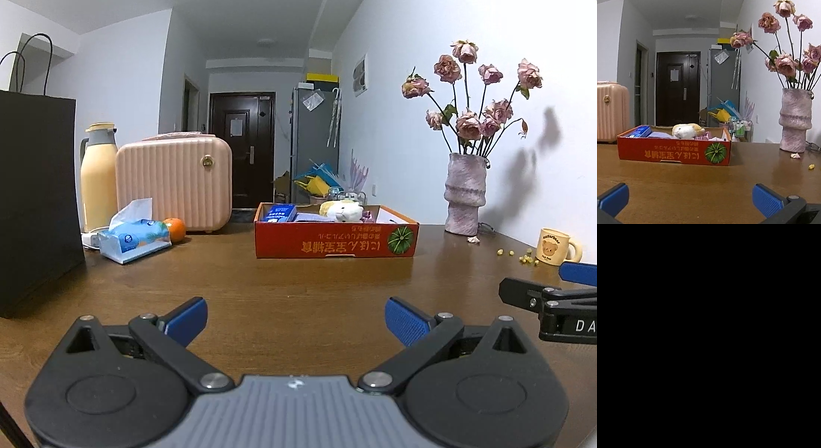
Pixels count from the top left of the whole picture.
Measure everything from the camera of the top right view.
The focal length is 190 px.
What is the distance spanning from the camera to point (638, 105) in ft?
13.330

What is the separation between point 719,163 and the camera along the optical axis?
0.505m

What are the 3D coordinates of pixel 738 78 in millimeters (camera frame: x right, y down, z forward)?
(517, -583, 3250)

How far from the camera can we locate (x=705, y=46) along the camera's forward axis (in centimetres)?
487.3

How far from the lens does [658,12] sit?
353.2cm

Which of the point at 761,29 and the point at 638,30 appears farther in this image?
the point at 638,30

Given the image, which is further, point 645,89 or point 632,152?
point 645,89

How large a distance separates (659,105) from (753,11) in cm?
360.6

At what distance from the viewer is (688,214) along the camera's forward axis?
272mm

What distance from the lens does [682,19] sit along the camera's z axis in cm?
402.4

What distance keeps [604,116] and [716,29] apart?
454.7cm

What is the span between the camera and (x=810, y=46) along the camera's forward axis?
0.544 metres

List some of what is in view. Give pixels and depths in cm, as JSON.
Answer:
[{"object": "red box", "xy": [674, 151], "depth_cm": 50.2}, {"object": "plush toy", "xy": [687, 130], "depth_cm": 55.9}]

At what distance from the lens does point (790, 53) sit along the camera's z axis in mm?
1190

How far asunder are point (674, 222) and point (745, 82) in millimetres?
2660

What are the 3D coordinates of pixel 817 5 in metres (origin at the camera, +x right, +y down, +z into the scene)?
(0.566, -0.573, 0.754)

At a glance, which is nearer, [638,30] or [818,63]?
[818,63]

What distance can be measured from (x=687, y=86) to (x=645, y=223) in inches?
190.42
